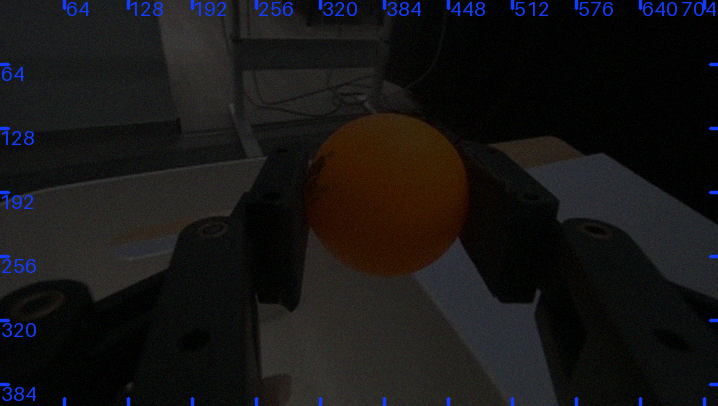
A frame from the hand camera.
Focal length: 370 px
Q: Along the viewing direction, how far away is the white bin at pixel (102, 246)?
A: 217 millimeters.
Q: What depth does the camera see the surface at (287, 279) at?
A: 87 millimeters.
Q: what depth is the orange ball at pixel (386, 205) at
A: 92 millimeters.
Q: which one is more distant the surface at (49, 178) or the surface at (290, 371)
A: The surface at (49, 178).
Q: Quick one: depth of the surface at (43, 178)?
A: 1350 millimeters.
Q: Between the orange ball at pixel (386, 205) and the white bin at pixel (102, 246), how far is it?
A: 205 millimeters.
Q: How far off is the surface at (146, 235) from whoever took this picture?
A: 363 millimeters.
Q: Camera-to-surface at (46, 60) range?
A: 1350 millimeters.
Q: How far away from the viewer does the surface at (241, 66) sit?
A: 1684 millimeters.
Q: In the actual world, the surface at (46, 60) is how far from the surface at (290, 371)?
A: 1675 millimeters.
